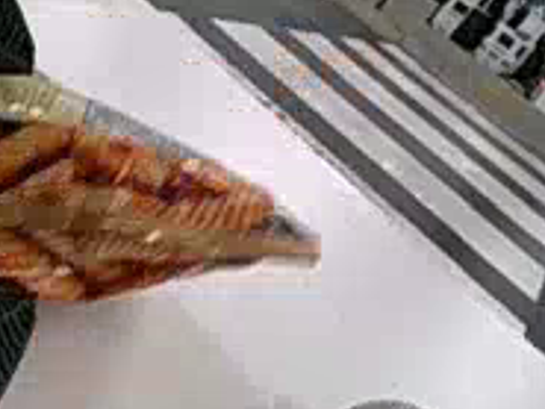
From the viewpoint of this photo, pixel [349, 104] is 381cm away.
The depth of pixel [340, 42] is 509cm.
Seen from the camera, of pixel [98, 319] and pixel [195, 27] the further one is pixel [195, 27].
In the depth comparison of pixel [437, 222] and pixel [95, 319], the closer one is pixel [95, 319].
